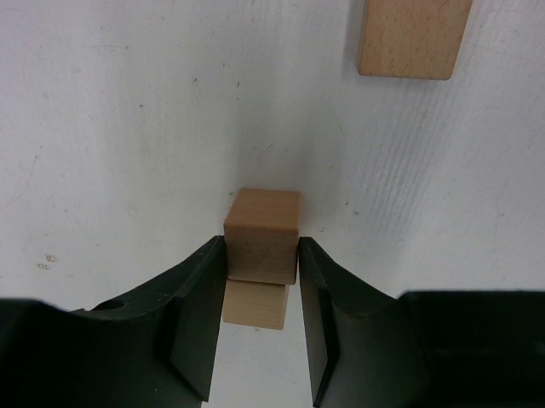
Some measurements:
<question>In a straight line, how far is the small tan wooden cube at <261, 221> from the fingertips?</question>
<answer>2.4 cm</answer>
